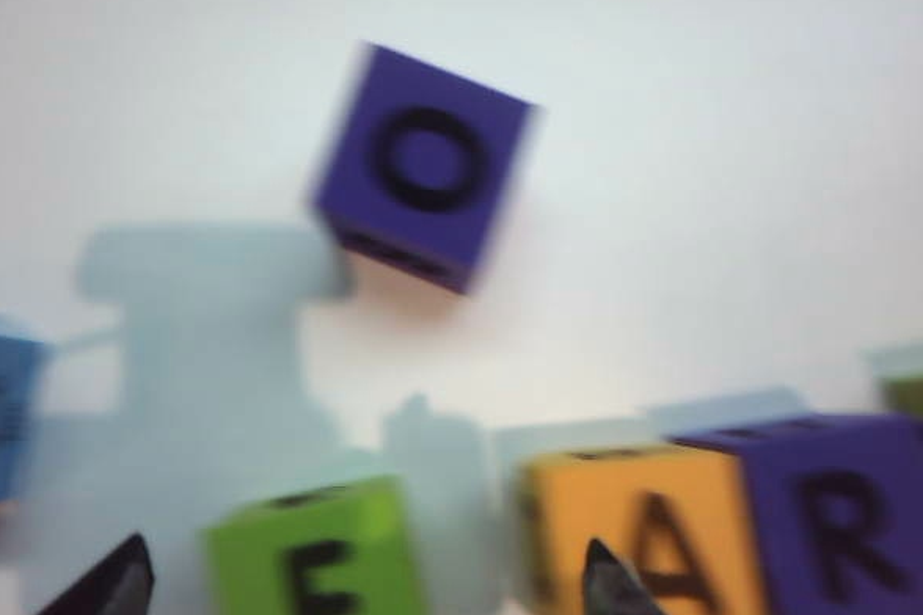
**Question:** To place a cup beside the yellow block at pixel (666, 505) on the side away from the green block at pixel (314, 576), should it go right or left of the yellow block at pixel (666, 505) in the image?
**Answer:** Right.

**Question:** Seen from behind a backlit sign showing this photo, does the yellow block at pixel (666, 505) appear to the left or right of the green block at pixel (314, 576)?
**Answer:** Left.

